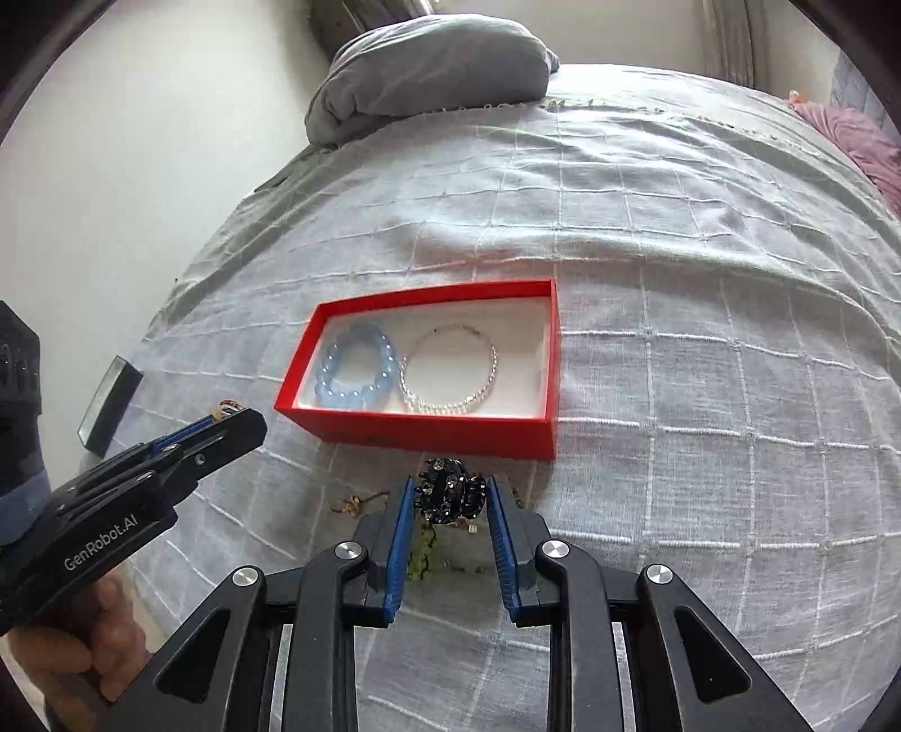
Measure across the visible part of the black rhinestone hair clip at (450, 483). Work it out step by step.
Real span: about 2.5 cm
Edges: (450, 458), (450, 523)
Span in pixels = 523 - 458 = 65 px
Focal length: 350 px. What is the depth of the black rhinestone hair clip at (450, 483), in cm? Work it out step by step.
Distance from the camera = focal length * real span / span in pixels = 350 * 2.5 / 65 = 13.5 cm
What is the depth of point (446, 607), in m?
0.177
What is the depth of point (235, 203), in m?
1.167
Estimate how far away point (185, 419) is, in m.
0.340
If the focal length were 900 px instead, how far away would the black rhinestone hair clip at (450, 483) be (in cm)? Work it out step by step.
Distance from the camera = focal length * real span / span in pixels = 900 * 2.5 / 65 = 34.6 cm
